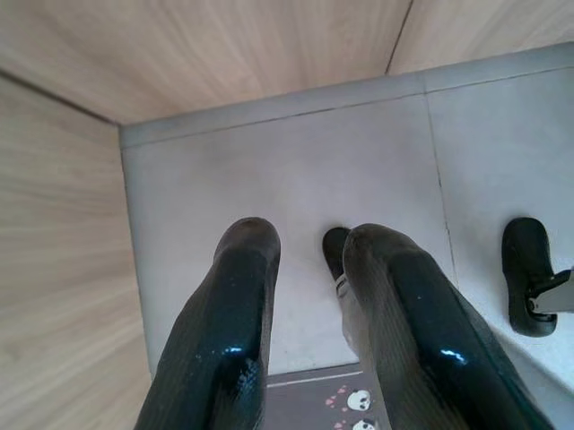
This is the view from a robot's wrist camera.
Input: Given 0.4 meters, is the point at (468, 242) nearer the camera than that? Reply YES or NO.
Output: NO
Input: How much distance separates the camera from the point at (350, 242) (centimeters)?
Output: I'd estimate 10.0 centimeters.
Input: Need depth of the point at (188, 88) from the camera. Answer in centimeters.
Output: I'd estimate 53.8 centimeters.
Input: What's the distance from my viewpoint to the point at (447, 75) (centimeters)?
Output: Maybe 62.4 centimeters.
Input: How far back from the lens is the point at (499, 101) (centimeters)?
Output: The depth is 61.6 centimeters.
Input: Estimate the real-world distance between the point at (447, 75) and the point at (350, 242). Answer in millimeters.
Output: The distance is about 634 millimeters.
